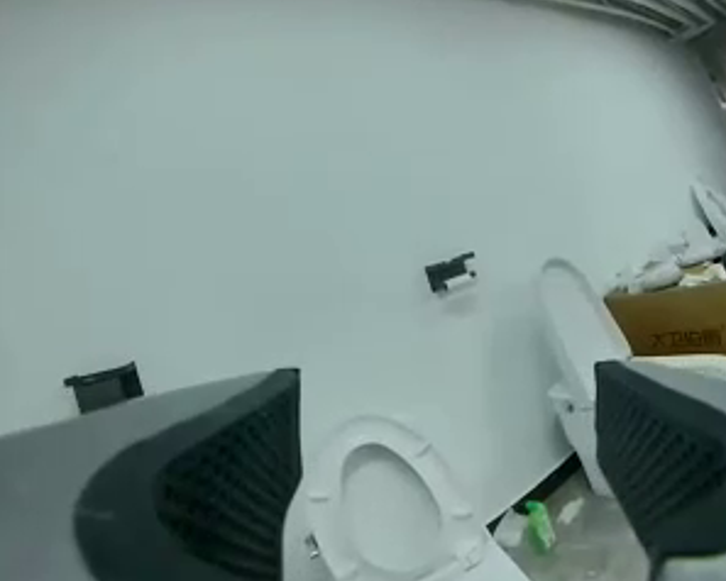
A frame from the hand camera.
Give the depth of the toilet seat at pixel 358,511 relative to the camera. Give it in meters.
About 0.89 meters.

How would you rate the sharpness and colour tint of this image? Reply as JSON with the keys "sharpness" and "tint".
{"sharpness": "somewhat soft", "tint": "cool greenish-grey"}

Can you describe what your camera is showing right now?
My two dark, ridged gripper fingers are in front of a large pale surface with small black fixtures on it, with white toilet parts, a cardboard box and a bright green item nearby.

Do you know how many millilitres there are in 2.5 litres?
2500 millilitres

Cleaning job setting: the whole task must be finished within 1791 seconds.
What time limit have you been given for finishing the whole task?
1791 seconds

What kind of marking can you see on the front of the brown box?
It has dark printed characters that look Chinese.

